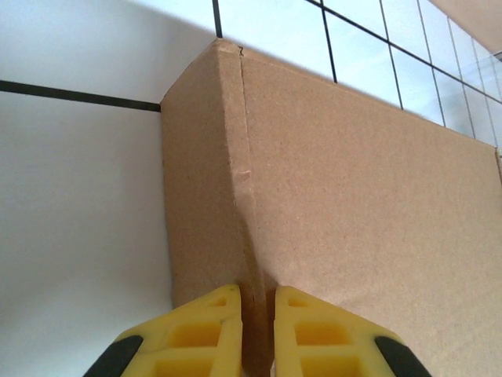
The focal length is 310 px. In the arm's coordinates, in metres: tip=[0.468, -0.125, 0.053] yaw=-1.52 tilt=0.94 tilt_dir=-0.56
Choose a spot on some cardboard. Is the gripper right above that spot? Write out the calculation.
Cardboard: at (311, 186)
Spot straight below the gripper: (185, 295)
Offset right in the image: about 0.028 m
Offset up in the image: about 0.042 m
Image right, in the arm's axes = (cos(yaw), sin(yaw)) = (cos(-1.52), sin(-1.52)) = (0.051, -0.999)
Image up, in the arm's axes = (-sin(yaw), cos(yaw)) = (0.999, 0.051)
Move = offset right * image right + offset up * image up = 0.028 * (0.051, -0.999) + 0.042 * (0.999, 0.051) = (0.043, -0.026) m
Goal = tip + move = (0.468, -0.125) + (0.043, -0.026) = (0.511, -0.151) m
Length of the move = sqrt(0.043^2 + (-0.026)^2) = 0.050 m
Lined up (within 0.02 m)? 0.050 >= 0.02, so no
